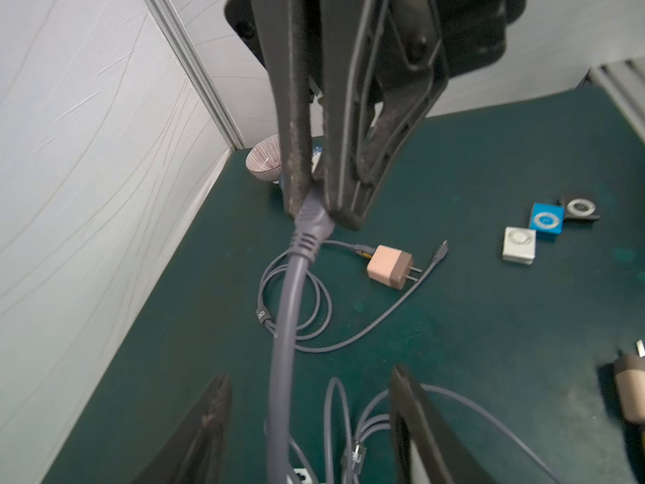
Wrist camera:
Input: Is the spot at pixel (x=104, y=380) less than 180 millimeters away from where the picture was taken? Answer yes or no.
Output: No
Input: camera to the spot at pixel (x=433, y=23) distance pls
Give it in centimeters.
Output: 9.1
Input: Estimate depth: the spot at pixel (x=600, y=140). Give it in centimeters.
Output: 40.4
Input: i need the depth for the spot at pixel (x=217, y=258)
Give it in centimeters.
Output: 48.3
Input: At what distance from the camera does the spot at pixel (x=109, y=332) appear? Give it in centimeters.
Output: 43.0
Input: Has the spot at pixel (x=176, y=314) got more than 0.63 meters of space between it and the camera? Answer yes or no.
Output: No
